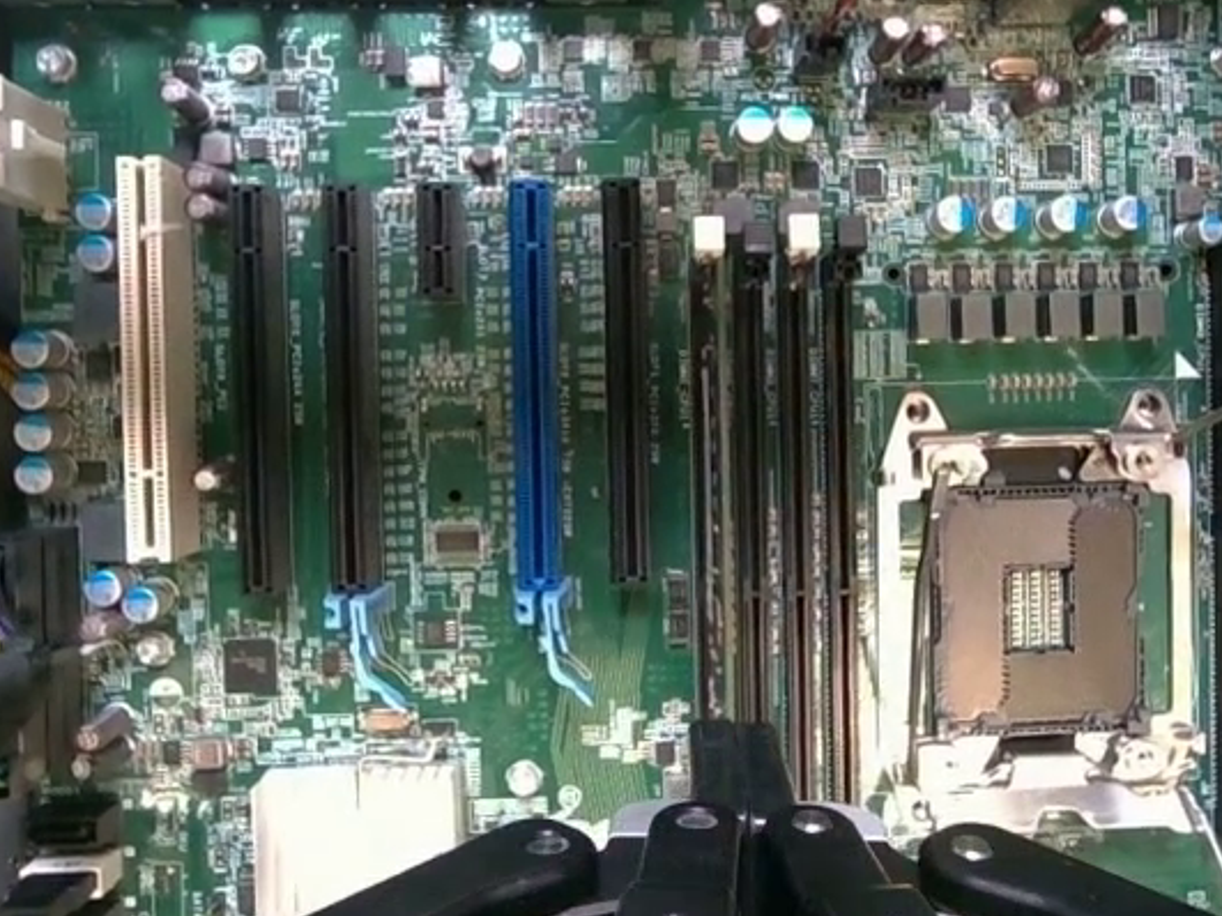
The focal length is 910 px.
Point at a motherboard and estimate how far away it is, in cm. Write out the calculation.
Position in the image: (528, 390)
Edges: (24, 446), (1207, 438)
Span in pixels = sqrt((1207 - 24)^2 + (446 - 438)^2) = 1183 px
Real span: about 26.9 cm
Distance from the camera = focal length * real span / span in pixels = 910 * 26.9 / 1183 = 20.7 cm
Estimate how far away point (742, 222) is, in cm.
20.3
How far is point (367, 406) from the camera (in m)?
0.203
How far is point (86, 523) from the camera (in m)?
0.199
